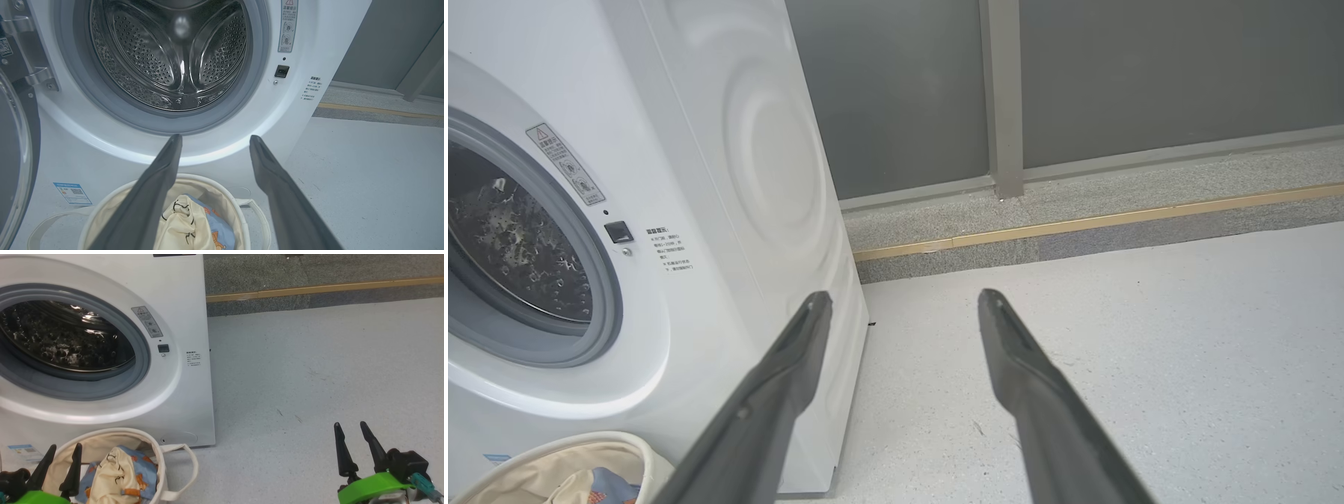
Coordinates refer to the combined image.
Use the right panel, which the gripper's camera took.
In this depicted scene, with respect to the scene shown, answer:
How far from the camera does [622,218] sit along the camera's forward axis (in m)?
0.379

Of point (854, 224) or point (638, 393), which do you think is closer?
point (638, 393)

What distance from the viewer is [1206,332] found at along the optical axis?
722 mm

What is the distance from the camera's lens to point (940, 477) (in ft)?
1.916

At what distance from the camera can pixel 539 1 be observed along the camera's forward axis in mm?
270

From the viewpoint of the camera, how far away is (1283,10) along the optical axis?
3.286 ft

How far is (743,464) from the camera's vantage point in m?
0.068

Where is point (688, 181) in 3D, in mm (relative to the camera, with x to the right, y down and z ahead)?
(-198, -66, 353)

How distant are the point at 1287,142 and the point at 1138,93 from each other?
56.6 cm

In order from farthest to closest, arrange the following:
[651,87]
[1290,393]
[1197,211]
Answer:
[1197,211] → [1290,393] → [651,87]

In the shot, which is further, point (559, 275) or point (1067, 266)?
point (1067, 266)

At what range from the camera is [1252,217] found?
0.964 metres

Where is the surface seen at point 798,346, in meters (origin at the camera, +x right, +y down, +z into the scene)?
(-0.025, 0.024, 0.095)

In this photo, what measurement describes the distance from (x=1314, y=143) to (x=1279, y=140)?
128 mm

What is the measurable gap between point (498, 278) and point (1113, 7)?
1.511 m

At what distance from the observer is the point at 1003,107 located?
3.552ft

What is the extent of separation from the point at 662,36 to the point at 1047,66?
1.086m
